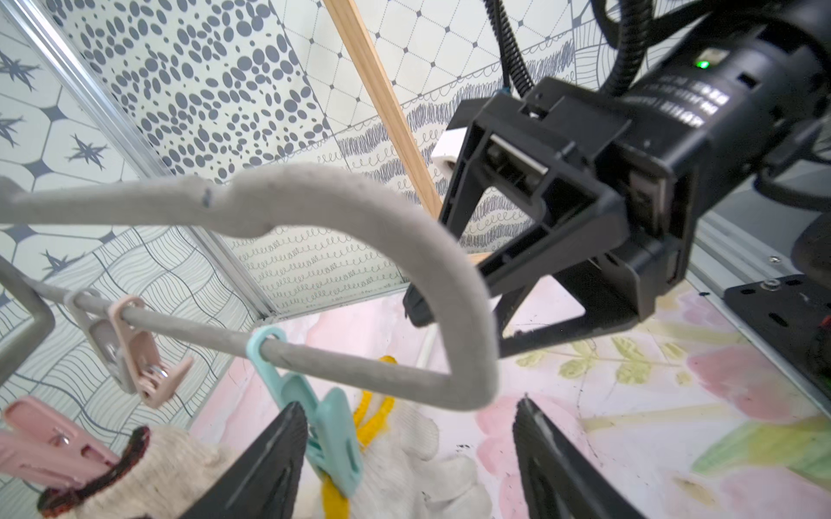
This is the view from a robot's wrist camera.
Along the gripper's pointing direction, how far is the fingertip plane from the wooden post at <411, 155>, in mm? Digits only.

353

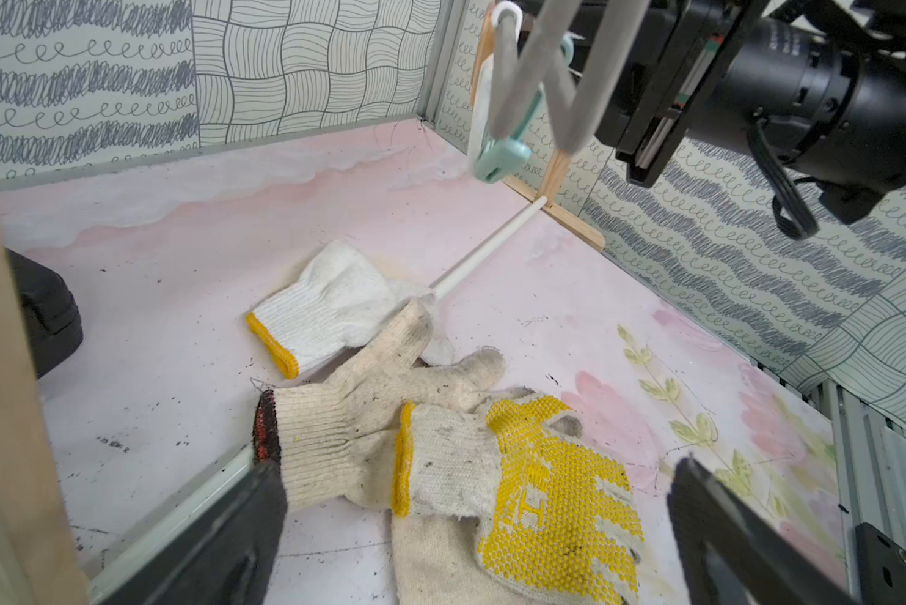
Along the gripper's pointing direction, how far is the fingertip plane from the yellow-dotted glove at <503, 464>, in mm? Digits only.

121

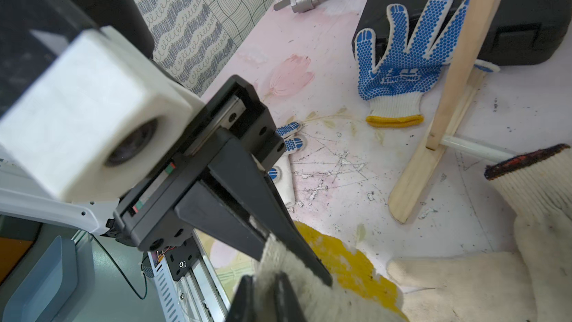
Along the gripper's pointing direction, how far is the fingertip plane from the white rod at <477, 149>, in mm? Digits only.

183

